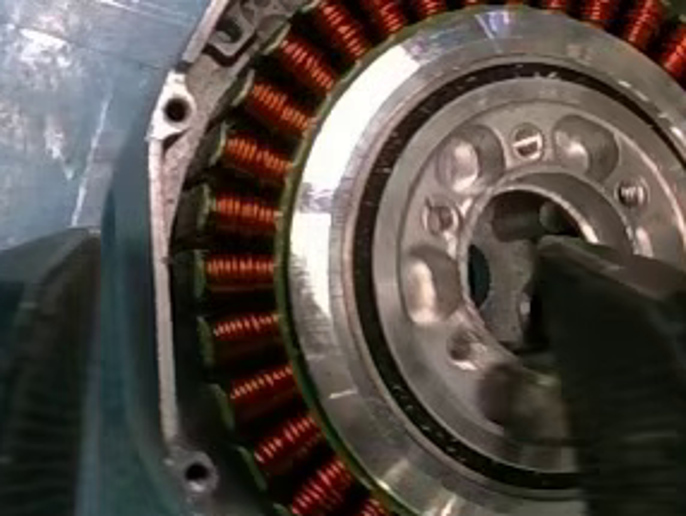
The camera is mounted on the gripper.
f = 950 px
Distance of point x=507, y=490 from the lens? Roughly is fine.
4 inches
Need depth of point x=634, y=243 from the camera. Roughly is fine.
4 inches
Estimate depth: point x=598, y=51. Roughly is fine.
4 inches
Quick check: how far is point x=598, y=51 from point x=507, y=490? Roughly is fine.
2 inches
